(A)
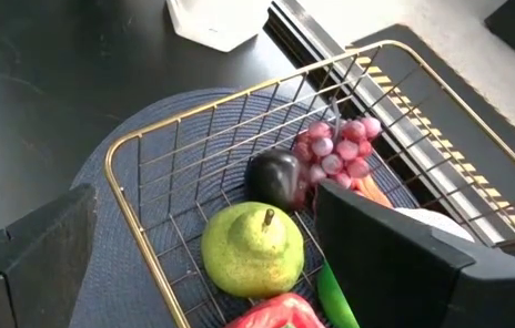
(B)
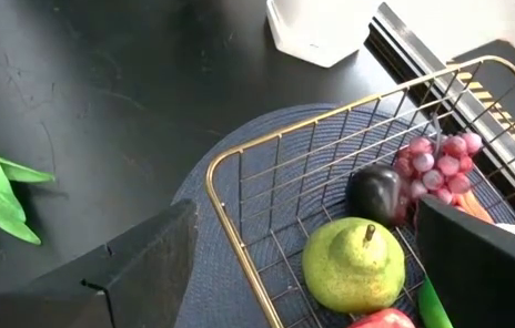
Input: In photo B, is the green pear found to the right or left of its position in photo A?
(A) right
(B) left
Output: A
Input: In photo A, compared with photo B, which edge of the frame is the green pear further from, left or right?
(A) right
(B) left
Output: A
